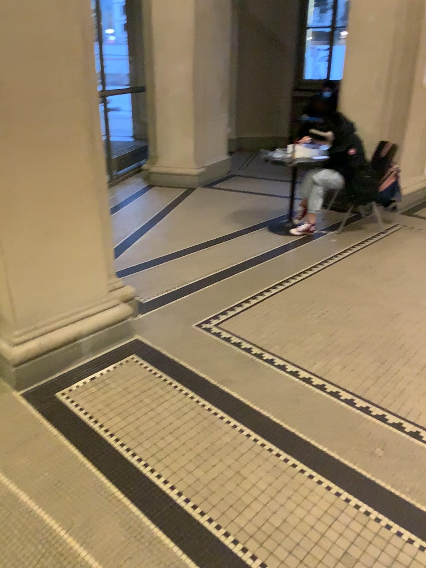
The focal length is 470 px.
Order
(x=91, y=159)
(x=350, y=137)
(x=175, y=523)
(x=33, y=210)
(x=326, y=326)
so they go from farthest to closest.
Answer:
(x=350, y=137) → (x=326, y=326) → (x=91, y=159) → (x=33, y=210) → (x=175, y=523)

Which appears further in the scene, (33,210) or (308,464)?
(33,210)

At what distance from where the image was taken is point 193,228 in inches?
183

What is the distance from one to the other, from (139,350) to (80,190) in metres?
0.93

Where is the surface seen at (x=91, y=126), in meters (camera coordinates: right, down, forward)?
(-0.60, -0.75, 2.32)

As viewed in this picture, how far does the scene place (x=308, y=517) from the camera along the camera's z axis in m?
1.69

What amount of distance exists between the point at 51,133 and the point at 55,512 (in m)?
1.59

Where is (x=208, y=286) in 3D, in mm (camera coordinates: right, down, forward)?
(-26, 62, 3449)

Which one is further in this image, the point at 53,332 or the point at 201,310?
the point at 201,310

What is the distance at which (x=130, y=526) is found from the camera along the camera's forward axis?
5.38 feet

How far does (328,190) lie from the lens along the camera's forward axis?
14.4ft

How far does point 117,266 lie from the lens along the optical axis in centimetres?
375

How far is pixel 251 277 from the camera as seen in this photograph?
3604 millimetres

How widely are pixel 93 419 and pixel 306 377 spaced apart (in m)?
1.08

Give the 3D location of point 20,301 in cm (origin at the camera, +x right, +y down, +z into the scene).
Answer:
(-93, 12, 229)

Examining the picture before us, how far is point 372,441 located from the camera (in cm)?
203

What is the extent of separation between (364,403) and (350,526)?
70 cm

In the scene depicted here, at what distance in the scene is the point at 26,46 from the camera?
1965 millimetres

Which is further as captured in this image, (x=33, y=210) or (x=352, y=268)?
(x=352, y=268)

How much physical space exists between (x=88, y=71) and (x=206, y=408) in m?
1.69

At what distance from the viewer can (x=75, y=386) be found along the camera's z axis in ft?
7.72

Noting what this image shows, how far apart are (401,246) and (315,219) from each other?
866 mm

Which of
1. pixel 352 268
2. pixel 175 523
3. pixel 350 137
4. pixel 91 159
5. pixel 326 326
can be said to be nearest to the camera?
pixel 175 523
